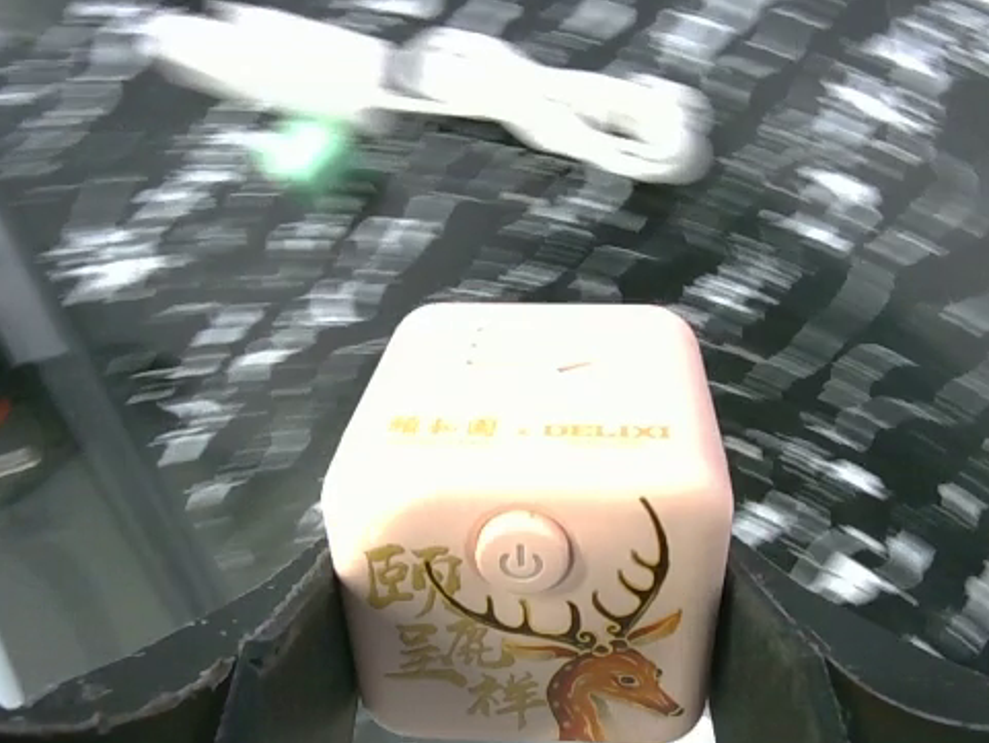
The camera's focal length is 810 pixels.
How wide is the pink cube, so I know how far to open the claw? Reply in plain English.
Approximately 55 millimeters.
